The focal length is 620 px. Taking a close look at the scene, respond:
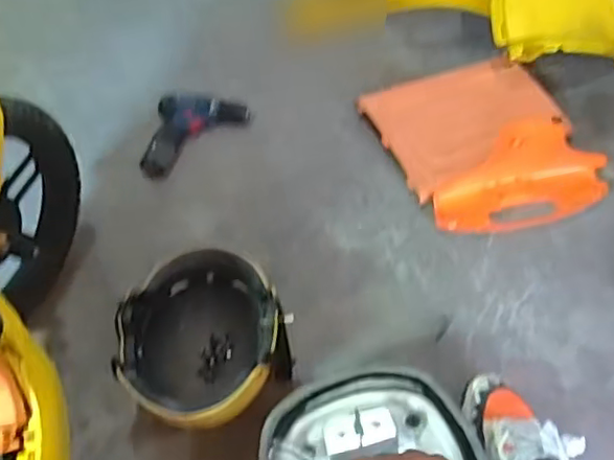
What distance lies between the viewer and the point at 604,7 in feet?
3.89

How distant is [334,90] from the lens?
4.023ft

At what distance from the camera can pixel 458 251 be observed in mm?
1020

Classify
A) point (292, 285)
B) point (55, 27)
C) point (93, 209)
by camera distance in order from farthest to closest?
point (55, 27) → point (93, 209) → point (292, 285)

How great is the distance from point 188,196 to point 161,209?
0.180 feet

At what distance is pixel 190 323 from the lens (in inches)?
36.50

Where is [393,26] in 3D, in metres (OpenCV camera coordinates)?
(0.175, -0.410, 1.248)

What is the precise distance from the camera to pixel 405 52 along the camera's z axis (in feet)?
4.18

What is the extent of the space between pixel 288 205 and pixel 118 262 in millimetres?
308

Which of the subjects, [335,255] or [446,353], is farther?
[335,255]

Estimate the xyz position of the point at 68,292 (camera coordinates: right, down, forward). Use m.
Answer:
(-0.395, 0.103, 1.040)

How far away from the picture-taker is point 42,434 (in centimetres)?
65.2

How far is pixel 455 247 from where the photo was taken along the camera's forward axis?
1026mm

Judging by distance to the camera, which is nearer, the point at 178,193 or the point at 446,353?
the point at 446,353

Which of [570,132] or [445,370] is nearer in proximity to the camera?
[445,370]

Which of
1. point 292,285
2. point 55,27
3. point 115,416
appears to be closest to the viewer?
point 115,416

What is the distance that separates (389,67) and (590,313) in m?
0.59

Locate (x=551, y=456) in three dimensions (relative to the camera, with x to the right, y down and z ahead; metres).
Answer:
(0.287, 0.265, 0.720)

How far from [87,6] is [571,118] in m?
1.12

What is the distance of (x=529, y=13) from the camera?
1.14 m

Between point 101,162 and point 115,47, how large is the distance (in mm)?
359

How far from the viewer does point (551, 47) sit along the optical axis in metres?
1.13

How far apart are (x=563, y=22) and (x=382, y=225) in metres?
0.52
